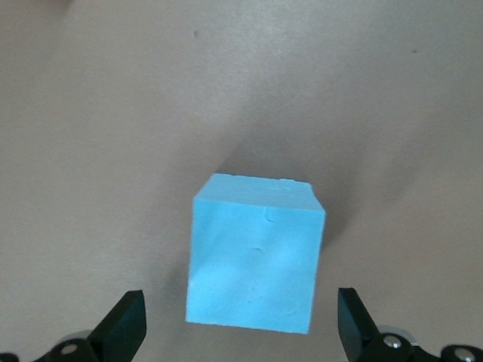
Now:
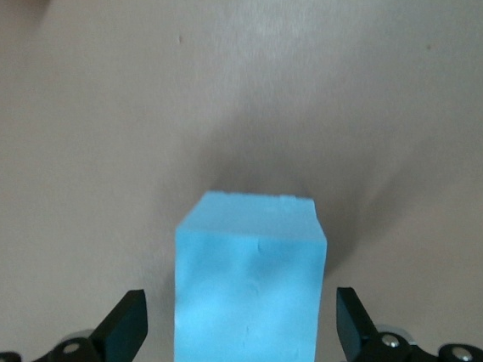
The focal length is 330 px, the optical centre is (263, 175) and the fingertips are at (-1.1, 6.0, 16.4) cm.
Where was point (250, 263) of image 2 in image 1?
[256, 230]
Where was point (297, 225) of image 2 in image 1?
[298, 200]
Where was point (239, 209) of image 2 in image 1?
[245, 187]
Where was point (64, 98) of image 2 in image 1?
[83, 84]
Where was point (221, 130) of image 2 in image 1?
[229, 118]
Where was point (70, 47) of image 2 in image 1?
[91, 36]
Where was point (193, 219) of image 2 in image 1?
[206, 193]
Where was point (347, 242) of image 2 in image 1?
[339, 222]
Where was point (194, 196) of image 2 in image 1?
[202, 177]
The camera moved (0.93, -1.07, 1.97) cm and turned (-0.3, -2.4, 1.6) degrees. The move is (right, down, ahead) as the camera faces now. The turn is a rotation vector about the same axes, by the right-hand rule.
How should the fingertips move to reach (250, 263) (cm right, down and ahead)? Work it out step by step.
Match in image 1: (256, 230)
Lens distortion: small
Corrected for the turn = (256, 230) rotated by (0.3, 2.4, -1.6) degrees = (271, 228)
Parallax in y = 228 - 263 = -35 px
Pixels from centre = 228 - 175 = 53 px
Depth = (focal length * move down - pixels from centre * move ahead) / parallax = (330 * (-1.07) - 53 * 1.97) / (-35) = (-353.1 - 104.41) / (-35) = -457.51 / (-35) = 13.1 cm
Right of the camera = (x - centre x) * depth / focal length = (250 - 263) * 13.1 / 330 = -0.5 cm
Down from the camera = (y - centre y) * depth / focal length = (263 - 175) * 13.1 / 330 = 3.5 cm
From the fingertips = (right, down, depth) - fingertips = (-0.5, 3.5, 13.1) - (-1.1, 6.0, 16.4) = (0.6, -2.5, -3.3) cm
Between the fingers? no
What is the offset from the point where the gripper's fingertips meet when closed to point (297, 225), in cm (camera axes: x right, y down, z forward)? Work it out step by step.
Match in image 1: (298, 200)
Lens distortion: small
Corrected for the turn = (298, 200) rotated by (0.3, 2.4, -1.6) degrees = (313, 197)
Parallax in y = 197 - 225 = -28 px
Pixels from centre = 197 - 175 = 22 px
Depth = (focal length * move down - pixels from centre * move ahead) / parallax = (330 * (-1.07) - 22 * 1.97) / (-28) = (-353.1 - 43.34) / (-28) = -396.44 / (-28) = 14.2 cm
Right of the camera = (x - centre x) * depth / focal length = (297 - 263) * 14.2 / 330 = 1.5 cm
Down from the camera = (y - centre y) * depth / focal length = (225 - 175) * 14.2 / 330 = 2.2 cm
From the fingertips = (right, down, depth) - fingertips = (1.5, 2.2, 14.2) - (-1.1, 6.0, 16.4) = (2.6, -3.8, -2.2) cm
Between the fingers? no
